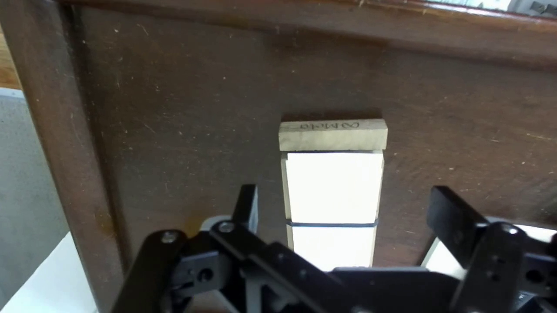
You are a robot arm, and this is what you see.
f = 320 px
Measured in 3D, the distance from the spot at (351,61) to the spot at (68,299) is 20 inches.
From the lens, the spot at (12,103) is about 40 inches away.
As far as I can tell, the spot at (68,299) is 18 inches from the camera.
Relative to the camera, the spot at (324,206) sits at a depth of 11 inches.
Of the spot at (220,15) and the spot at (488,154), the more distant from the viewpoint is the spot at (488,154).
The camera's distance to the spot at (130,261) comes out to 14 inches.
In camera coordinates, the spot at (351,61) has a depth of 9 inches.
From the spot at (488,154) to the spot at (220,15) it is 9 inches.
